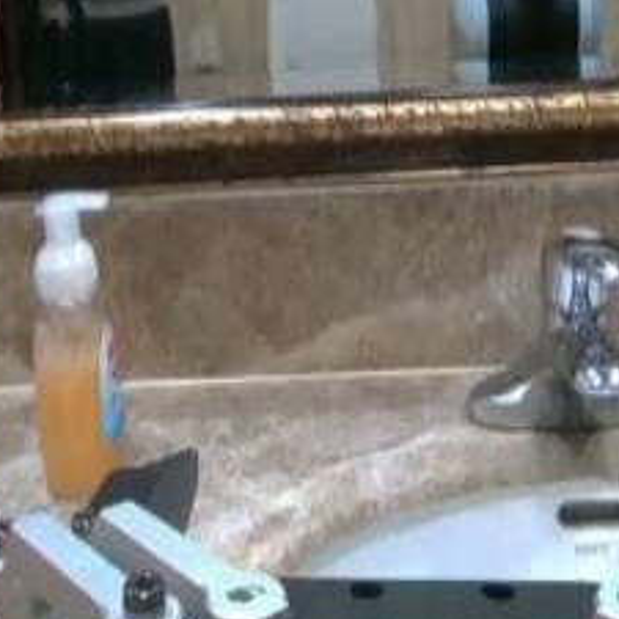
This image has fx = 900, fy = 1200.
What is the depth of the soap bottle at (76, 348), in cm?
49.5
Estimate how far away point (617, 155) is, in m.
0.574
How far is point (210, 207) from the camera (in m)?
0.584
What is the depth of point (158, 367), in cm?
61.0
